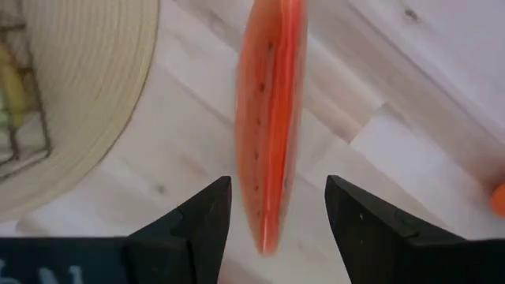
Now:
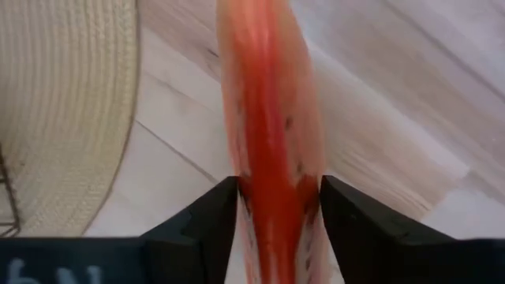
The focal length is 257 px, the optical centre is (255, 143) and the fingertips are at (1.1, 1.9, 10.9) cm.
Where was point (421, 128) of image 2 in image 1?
[352, 72]
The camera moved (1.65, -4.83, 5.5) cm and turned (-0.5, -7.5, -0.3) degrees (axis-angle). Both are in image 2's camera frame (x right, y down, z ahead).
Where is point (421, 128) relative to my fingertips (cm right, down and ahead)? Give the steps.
Match in image 1: (352, 72)
Lens distortion: small
With the camera's turn undone = (352, 72) rotated by (0.5, 7.5, 0.3) degrees = (393, 66)
Parallax in y = 66 - 128 = -62 px
Pixels from centre = 66 - 143 = -77 px
Depth = (focal length × move down - pixels from centre × move ahead) / parallax = (257 × (-4.83) - (-77) × 5.5) / (-62) = (-1241.31 - (-423.5)) / (-62) = -817.81 / (-62) = 13.2 cm
Right of the camera ≈ 8.7 cm
Down from the camera ≈ -0.8 cm
Offset = (right, down, depth) - fingertips = (8.7, -0.8, 13.2) - (1.1, 1.9, 10.9) = (7.6, -2.7, 2.3) cm
Between the fingers? no
